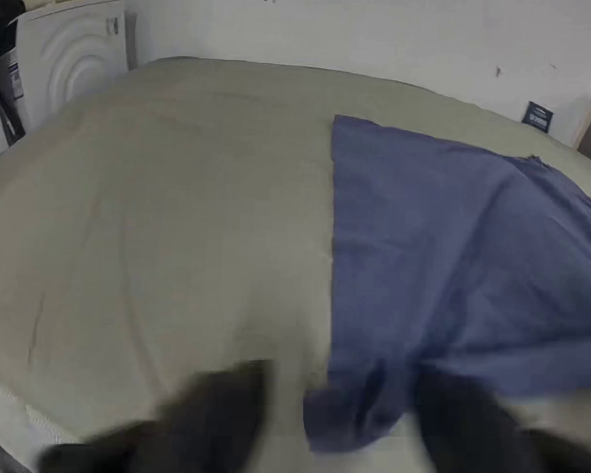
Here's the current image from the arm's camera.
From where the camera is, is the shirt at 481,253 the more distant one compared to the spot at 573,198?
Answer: Nope.
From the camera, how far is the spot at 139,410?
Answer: 5.4 inches.
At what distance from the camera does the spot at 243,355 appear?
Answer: 6.6 inches.
